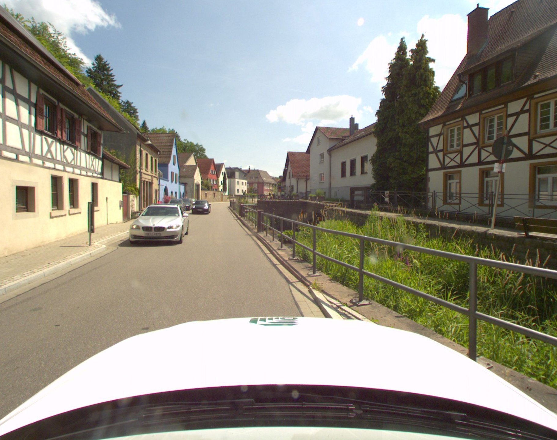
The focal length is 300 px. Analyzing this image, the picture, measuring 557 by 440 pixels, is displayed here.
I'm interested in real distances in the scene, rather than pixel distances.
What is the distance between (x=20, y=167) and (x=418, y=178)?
69.6 feet

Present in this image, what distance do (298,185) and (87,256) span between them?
45.3 m

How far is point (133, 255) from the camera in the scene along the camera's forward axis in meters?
8.46

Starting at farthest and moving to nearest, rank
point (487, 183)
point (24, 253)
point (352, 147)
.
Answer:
1. point (352, 147)
2. point (487, 183)
3. point (24, 253)

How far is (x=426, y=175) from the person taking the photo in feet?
61.6

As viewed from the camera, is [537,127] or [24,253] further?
[537,127]

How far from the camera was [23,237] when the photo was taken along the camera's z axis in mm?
8031

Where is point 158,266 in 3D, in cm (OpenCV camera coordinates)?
(-292, 110, 710)

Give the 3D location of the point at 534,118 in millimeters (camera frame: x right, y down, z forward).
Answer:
(10833, -4288, 12713)

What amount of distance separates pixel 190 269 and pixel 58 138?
8.03 m

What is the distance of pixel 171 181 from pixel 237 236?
35.7 m

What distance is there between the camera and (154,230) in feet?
34.7

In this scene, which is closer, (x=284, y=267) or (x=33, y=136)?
(x=284, y=267)

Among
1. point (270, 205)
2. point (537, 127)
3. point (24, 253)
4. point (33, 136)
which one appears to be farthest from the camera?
point (270, 205)

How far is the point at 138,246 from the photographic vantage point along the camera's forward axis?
1015 cm

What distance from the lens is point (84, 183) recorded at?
41.9ft

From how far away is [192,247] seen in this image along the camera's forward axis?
33.4 ft

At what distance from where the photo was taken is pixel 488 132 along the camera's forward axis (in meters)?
14.9

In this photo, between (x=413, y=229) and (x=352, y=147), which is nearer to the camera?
(x=413, y=229)

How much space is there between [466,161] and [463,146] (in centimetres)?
93

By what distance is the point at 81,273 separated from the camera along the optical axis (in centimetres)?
649

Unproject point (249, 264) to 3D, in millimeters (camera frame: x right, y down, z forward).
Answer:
(-739, 1074, 7367)

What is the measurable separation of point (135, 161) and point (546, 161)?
26.6 metres
